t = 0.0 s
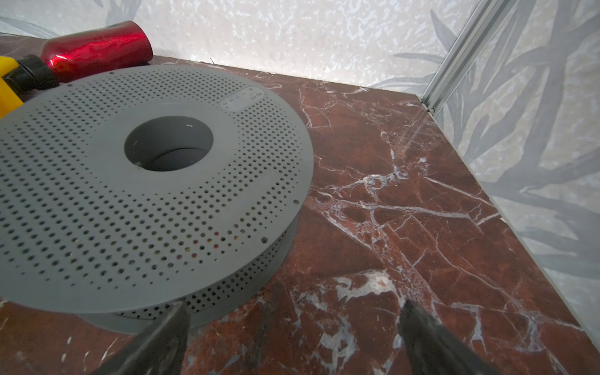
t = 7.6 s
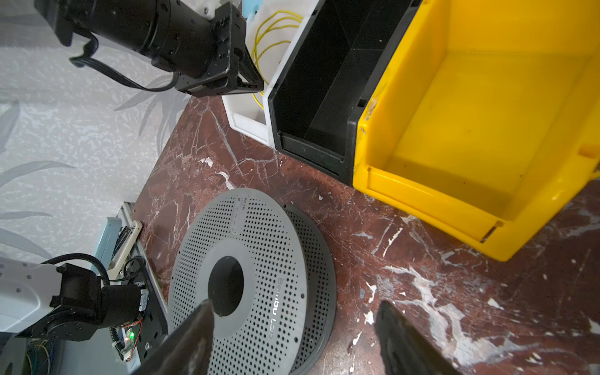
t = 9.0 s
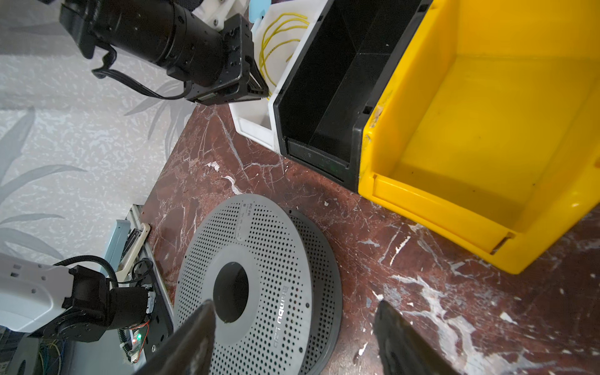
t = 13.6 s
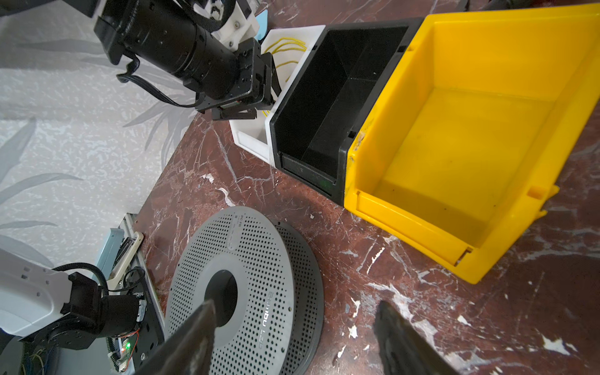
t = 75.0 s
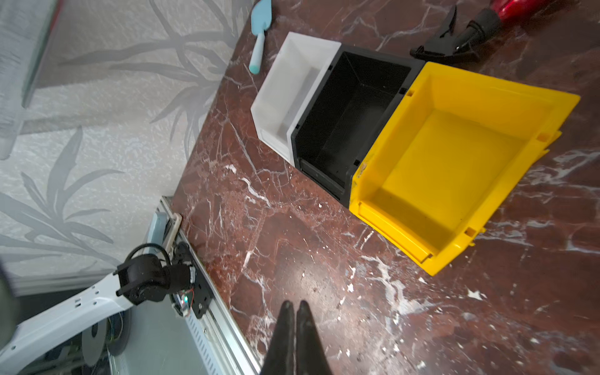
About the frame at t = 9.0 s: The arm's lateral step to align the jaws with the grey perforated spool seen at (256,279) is 0.033 metres left.
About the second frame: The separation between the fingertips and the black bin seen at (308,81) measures 0.243 metres.
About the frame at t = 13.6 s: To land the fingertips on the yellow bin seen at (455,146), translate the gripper 0.166 metres right, 0.028 metres up and 0.143 metres forward.
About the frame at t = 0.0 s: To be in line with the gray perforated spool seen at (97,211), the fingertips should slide 0.100 metres left.
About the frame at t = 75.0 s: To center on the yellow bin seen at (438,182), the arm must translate right.
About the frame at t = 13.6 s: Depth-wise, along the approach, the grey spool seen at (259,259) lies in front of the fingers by 0.108 metres.
